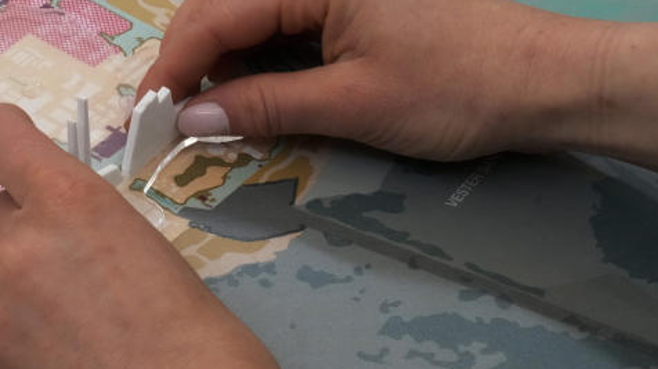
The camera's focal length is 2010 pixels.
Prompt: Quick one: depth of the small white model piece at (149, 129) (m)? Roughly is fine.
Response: Around 0.72 metres.

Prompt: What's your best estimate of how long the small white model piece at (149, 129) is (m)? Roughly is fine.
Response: Around 0.03 metres.

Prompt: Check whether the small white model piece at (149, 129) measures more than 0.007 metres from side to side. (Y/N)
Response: Y.

